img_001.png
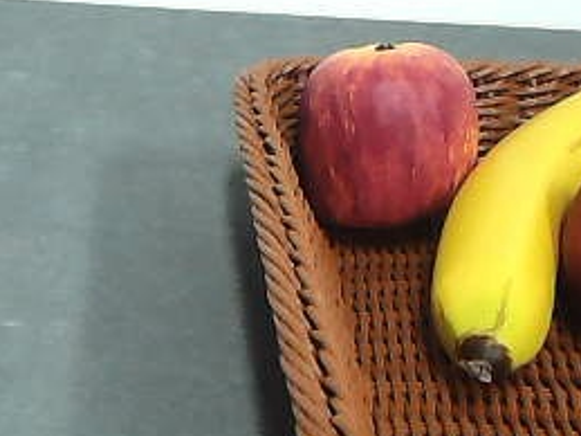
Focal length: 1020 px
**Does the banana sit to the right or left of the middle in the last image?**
Right.

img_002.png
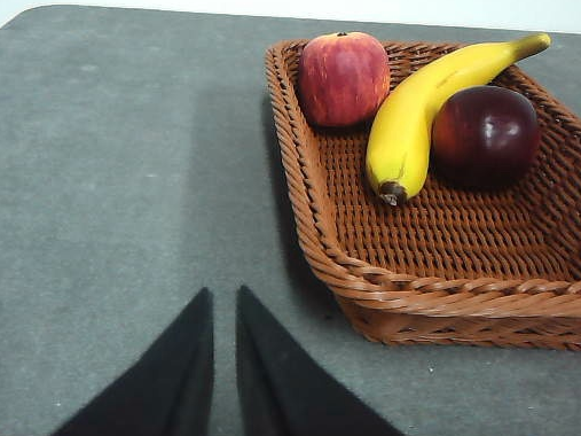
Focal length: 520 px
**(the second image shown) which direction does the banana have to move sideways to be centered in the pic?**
Left.

